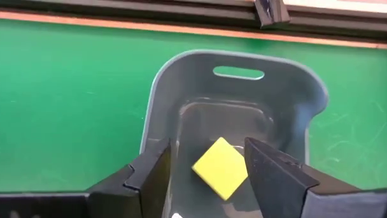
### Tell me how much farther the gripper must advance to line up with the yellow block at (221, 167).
1.0in from the fingertips.

